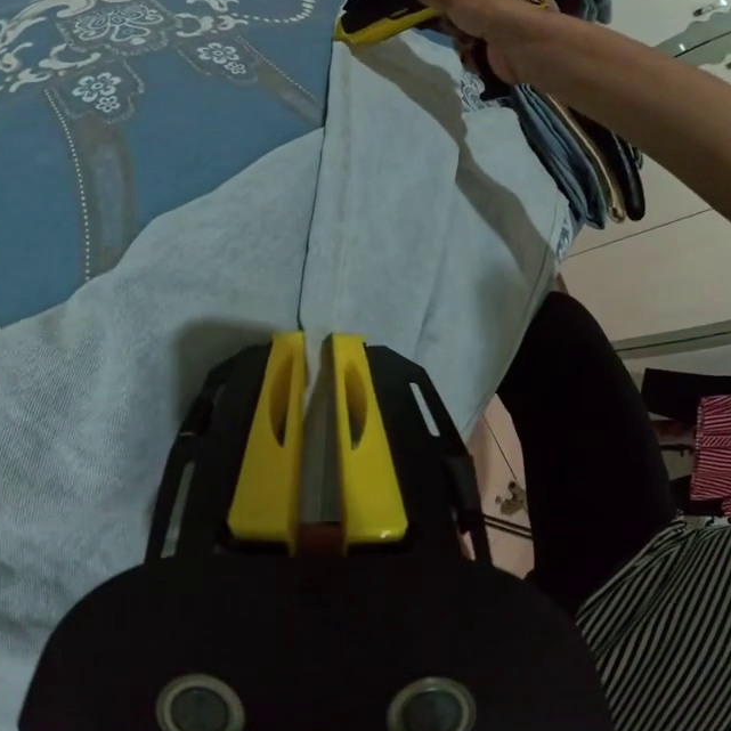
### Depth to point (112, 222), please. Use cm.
16.2 centimetres

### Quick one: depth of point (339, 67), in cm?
26.4 centimetres

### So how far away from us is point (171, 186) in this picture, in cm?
18.5 centimetres

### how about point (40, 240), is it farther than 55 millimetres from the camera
yes

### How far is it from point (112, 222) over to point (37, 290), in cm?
7.1 centimetres

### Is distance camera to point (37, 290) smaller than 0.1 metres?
no

